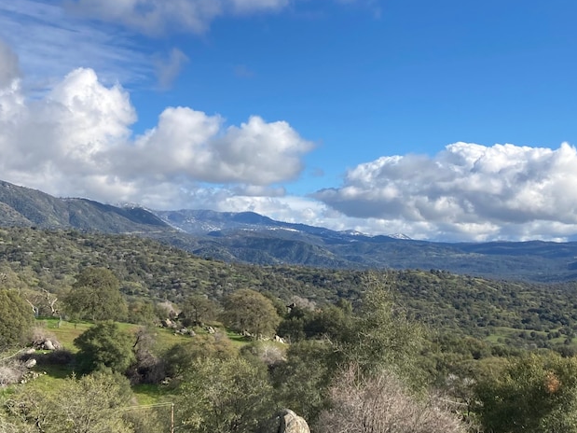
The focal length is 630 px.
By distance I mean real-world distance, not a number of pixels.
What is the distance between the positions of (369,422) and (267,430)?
16.7 ft

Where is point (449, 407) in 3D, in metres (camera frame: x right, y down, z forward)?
(7.65, 9.07, 29.08)

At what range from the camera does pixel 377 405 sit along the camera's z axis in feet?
72.7

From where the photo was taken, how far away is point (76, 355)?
56.4 m

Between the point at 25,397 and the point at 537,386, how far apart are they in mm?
26781

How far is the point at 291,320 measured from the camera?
74.7m

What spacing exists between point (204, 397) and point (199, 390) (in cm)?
92

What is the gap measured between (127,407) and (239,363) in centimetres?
747

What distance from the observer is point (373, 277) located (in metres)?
37.1

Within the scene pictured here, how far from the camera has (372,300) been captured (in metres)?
34.3

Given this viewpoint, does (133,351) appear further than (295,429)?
Yes

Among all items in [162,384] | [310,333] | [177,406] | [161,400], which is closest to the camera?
[177,406]

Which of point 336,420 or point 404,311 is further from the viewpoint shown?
point 404,311

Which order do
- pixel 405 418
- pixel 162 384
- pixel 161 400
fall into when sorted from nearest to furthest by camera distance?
pixel 405 418 → pixel 161 400 → pixel 162 384

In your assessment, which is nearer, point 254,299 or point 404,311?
point 404,311

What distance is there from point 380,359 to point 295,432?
9.40 meters

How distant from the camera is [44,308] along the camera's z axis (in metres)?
79.2

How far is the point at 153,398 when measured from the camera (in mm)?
50643

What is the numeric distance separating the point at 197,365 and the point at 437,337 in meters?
47.4

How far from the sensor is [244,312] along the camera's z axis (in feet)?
245

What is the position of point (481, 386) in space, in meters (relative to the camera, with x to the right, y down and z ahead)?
(10.80, 9.56, 34.21)

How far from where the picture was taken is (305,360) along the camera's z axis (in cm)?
3942

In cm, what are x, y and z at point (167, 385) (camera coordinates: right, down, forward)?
(-1012, 1442, 5381)
